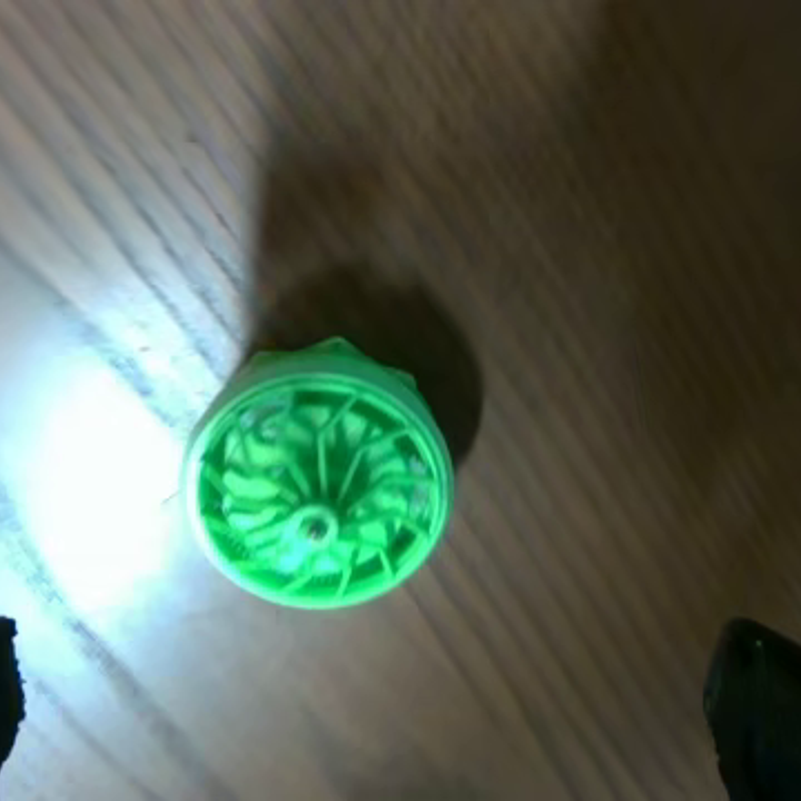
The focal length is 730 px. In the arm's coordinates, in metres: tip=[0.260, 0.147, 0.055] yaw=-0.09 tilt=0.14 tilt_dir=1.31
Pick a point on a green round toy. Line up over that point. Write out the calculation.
Green round toy: pixel (319, 479)
Spot straight below the gripper: (341, 513)
Gap right in the picture ≈ -0.005 m
Gap up in the picture ≈ 0.007 m
Picture right, in the arm's axes = (cos(yaw), sin(yaw)) = (cos(-0.09), sin(-0.09)) = (0.996, -0.090)
Picture up, in the arm's axes = (-sin(yaw), cos(yaw)) = (0.090, 0.996)
Move = gap right × picture right + gap up × picture up = -0.005 × (0.996, -0.090) + 0.007 × (0.090, 0.996) = (-0.004, 0.007) m
Target = tip + move = (0.260, 0.147) + (-0.004, 0.007) = (0.256, 0.154) m
Length of the move = √((-0.004)² + 0.007²) = 0.008 m
Lined up before moving (within 0.02 m)? 0.008 < 0.02, so yes
